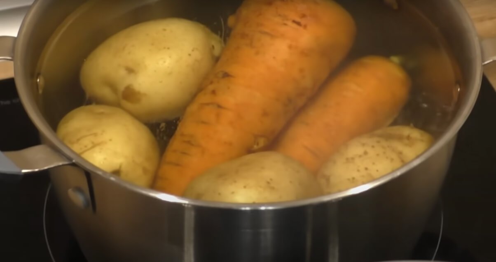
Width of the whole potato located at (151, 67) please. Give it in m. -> Approximately 0.055 m.
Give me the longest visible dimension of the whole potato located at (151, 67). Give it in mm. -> Approximately 80 mm.
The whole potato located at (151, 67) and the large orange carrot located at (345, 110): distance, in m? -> Approximately 0.109 m.
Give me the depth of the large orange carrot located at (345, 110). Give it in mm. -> Approximately 488 mm.
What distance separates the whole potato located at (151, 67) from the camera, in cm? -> Approximately 48.0 cm.
